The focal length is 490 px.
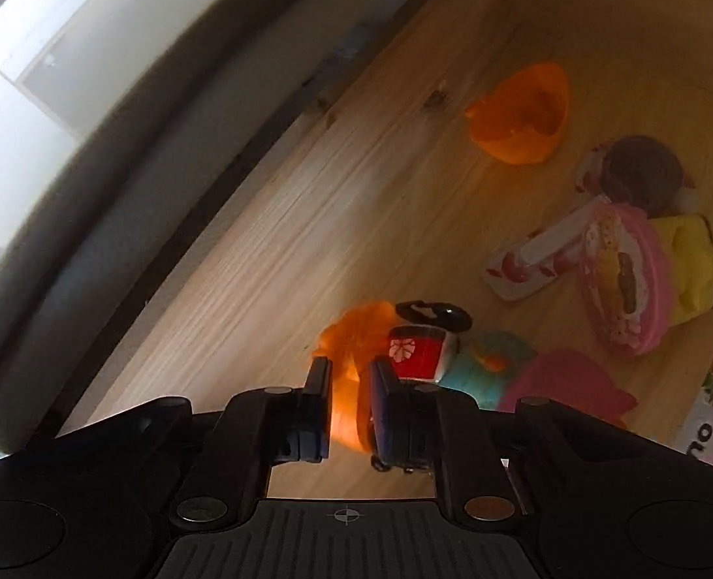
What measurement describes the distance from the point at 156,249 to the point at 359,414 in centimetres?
12.2

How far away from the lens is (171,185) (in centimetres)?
6.4

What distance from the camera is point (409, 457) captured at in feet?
0.349

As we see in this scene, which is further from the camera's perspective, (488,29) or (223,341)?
(488,29)

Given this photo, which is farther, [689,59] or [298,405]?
[689,59]

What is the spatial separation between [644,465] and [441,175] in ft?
0.632

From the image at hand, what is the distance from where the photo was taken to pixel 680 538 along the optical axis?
0.153 ft

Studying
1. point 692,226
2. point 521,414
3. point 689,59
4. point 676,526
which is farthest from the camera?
point 689,59

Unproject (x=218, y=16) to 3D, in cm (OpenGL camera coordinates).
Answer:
(-1.8, 3.6, -5.6)

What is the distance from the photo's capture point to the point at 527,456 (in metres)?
0.085

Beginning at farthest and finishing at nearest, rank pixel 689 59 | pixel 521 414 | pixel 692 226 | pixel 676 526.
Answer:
pixel 689 59 > pixel 692 226 > pixel 521 414 > pixel 676 526

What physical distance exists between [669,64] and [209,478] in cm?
28.2

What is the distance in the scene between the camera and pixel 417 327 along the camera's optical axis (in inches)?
7.43

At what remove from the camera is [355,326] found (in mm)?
189

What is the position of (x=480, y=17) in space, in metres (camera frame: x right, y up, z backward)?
(0.070, 0.149, -0.235)

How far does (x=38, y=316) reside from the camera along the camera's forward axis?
0.186 feet

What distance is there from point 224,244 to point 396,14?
0.133 metres

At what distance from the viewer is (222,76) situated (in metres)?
0.061

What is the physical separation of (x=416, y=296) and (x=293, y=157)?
8.2 centimetres

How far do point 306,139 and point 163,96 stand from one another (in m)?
0.138

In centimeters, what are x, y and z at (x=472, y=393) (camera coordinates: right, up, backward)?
(4.1, -3.7, -16.7)

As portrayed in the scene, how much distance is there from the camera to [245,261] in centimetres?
19.7
